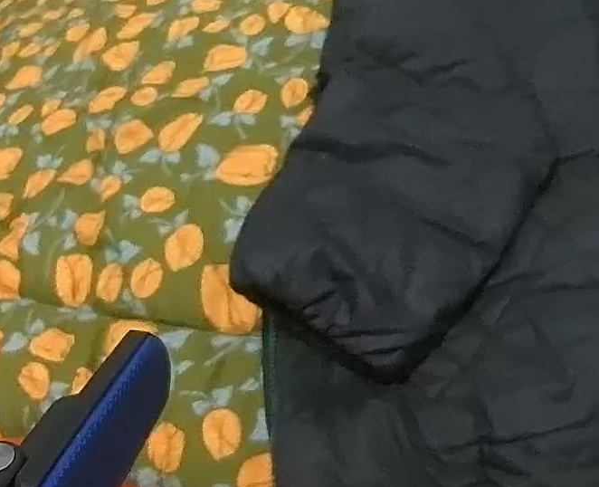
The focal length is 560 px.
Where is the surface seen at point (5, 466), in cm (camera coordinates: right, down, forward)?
(-4.7, 3.6, 7.4)

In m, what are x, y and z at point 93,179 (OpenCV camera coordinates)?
(-0.178, -0.050, 0.456)

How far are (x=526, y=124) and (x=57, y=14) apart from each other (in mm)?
632

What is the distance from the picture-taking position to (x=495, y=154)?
32.4 centimetres

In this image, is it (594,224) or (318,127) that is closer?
(594,224)

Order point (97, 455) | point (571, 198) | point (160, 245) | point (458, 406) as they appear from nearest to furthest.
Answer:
point (97, 455)
point (458, 406)
point (571, 198)
point (160, 245)

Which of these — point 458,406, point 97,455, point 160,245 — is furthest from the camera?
point 160,245

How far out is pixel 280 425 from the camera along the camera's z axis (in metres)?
0.284

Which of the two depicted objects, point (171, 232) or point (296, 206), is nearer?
point (296, 206)

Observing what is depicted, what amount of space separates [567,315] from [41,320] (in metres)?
0.358

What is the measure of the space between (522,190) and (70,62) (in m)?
0.512

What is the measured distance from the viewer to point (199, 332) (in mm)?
361

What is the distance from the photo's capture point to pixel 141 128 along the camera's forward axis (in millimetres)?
480

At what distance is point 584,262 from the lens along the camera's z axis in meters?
0.284

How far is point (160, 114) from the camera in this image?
0.486 metres

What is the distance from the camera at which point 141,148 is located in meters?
0.467

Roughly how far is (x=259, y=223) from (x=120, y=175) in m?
0.195

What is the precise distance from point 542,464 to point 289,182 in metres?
0.209

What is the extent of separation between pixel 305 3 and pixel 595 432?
1.626 feet

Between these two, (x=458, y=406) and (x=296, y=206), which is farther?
(x=296, y=206)

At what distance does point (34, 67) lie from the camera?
59.6cm

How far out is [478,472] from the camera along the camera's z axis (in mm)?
246

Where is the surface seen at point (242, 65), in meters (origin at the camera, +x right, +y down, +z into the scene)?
(-0.057, -0.163, 0.501)
